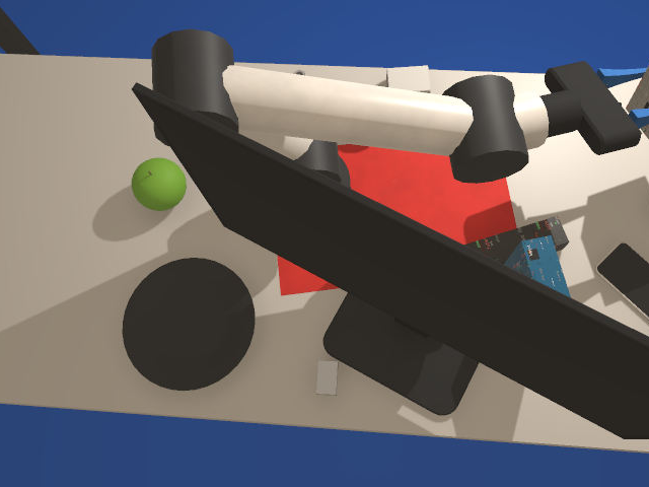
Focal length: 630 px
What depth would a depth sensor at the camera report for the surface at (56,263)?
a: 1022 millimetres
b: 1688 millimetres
a
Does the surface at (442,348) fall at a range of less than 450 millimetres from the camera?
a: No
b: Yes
a
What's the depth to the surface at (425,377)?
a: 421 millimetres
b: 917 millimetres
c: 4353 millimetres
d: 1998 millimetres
b
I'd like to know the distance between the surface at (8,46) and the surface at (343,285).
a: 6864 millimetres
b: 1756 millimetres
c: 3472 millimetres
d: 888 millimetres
b
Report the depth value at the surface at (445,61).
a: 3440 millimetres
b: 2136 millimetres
b
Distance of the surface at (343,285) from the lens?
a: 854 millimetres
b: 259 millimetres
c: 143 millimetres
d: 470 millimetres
a
